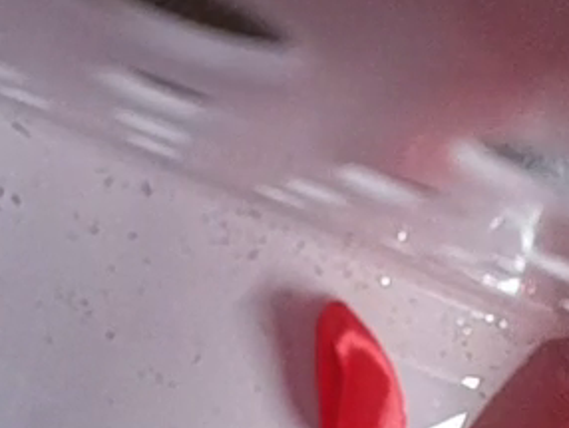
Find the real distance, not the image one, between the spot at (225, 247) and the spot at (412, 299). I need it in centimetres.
around 2.8 cm
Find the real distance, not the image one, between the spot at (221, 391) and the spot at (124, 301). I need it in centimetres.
around 1.8 cm
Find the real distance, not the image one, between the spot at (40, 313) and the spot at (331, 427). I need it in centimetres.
around 4.3 cm
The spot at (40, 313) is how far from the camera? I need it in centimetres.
around 8.5 cm
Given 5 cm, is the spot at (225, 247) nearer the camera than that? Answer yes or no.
no
